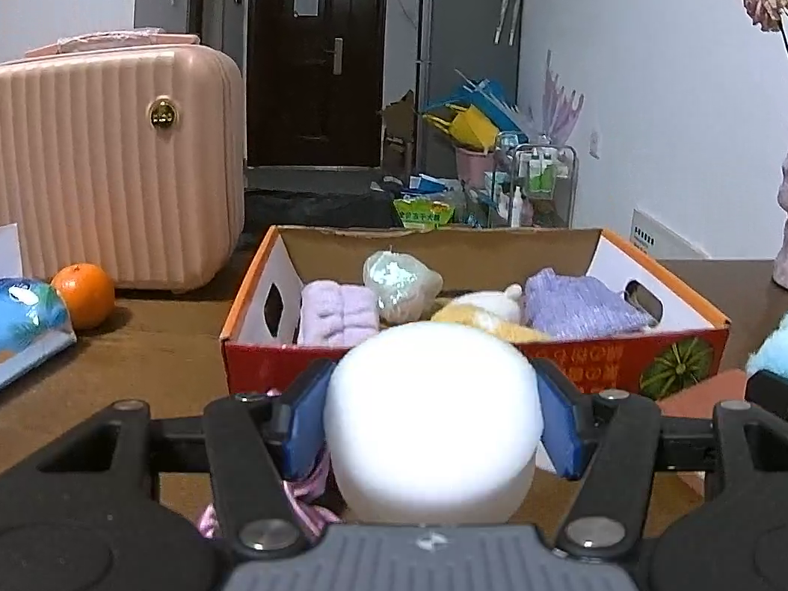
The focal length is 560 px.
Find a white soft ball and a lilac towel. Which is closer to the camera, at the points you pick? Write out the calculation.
White soft ball: pixel (434, 420), depth: about 11.6 cm
Lilac towel: pixel (337, 311), depth: about 39.2 cm
Depths: 11.6 < 39.2
Closer to the camera: white soft ball
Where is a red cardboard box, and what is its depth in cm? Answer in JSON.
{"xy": [612, 364], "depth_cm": 33.1}
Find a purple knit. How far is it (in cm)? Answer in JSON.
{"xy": [580, 308], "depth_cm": 43.4}
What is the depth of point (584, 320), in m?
0.41
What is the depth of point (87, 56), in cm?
42.0
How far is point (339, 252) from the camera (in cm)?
51.9
